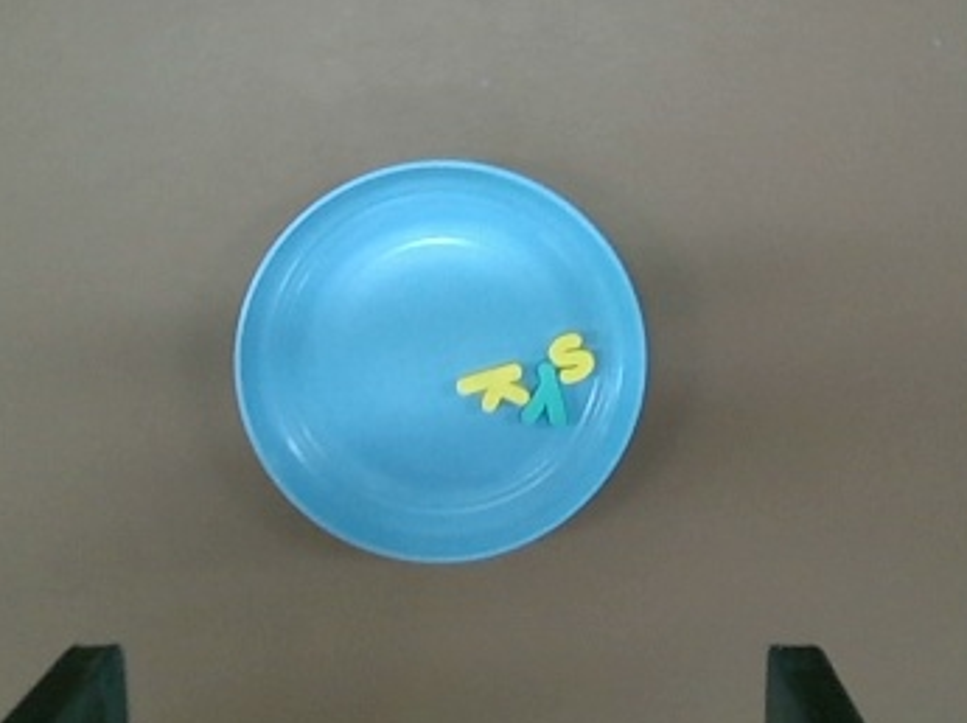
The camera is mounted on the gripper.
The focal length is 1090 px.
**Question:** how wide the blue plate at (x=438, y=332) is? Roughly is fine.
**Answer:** 20 cm

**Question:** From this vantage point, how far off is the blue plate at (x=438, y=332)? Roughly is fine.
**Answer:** 54 cm

